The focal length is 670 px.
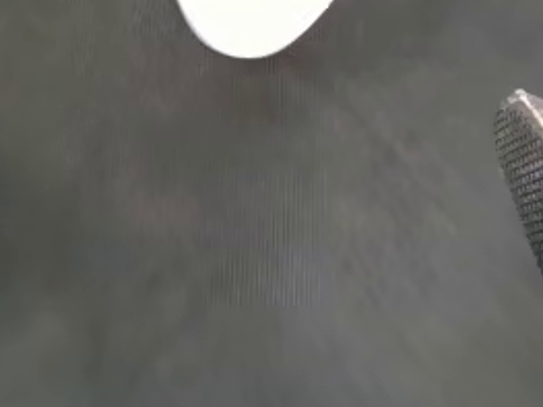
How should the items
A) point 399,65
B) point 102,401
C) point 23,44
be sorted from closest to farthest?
point 102,401
point 23,44
point 399,65

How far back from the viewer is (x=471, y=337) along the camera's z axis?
247mm

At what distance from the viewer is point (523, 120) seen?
4.66 inches

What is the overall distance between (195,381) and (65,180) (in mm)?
84

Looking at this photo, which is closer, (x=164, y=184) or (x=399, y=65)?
(x=164, y=184)

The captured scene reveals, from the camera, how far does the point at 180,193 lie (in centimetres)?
24.1

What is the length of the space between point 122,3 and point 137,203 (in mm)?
82

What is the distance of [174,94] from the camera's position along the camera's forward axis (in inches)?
9.84

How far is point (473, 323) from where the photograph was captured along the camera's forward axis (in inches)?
9.78

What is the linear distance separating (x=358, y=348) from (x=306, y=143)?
0.07 meters

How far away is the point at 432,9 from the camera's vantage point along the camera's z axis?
11.00 inches

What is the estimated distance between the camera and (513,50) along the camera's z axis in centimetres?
28.0

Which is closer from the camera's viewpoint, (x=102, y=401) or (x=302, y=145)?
(x=102, y=401)

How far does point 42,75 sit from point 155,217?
7.1 cm

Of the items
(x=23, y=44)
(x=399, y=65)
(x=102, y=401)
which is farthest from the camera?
(x=399, y=65)

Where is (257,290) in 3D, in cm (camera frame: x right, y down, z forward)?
(-0.6, 3.0, 23.9)

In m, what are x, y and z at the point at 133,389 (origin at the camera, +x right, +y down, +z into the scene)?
(-0.047, 0.062, 0.225)

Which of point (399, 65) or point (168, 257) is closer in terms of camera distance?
point (168, 257)

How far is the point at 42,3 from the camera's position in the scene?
250mm

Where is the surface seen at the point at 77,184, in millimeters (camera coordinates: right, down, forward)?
(-71, -7, 236)

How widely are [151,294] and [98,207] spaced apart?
0.119ft

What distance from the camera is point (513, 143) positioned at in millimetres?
122
